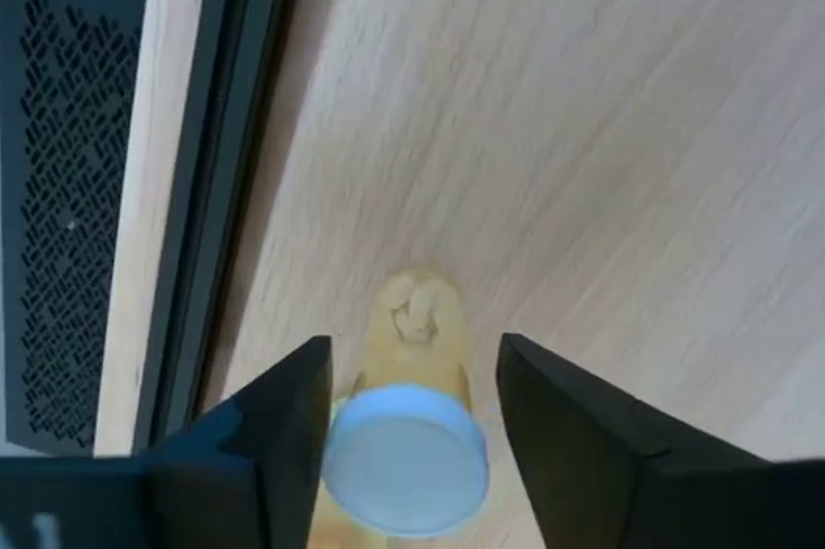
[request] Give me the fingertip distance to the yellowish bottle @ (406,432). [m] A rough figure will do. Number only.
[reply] 0.03
